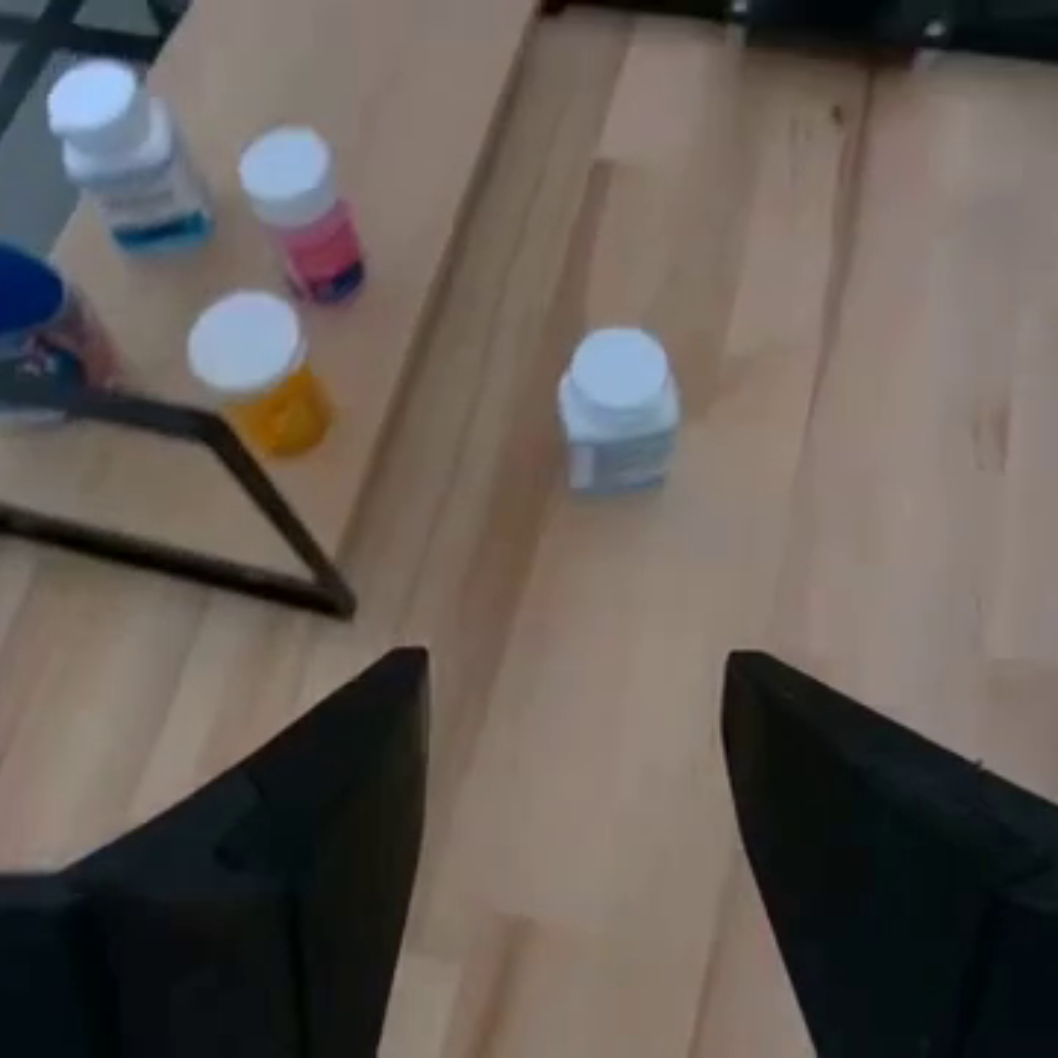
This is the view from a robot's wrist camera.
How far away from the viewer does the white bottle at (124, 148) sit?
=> approximately 16.5 inches
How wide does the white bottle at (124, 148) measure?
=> approximately 2.0 inches
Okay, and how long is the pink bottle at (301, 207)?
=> approximately 3.1 inches
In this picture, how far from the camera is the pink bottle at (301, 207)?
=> approximately 15.4 inches
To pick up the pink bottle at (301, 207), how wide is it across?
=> approximately 1.2 inches
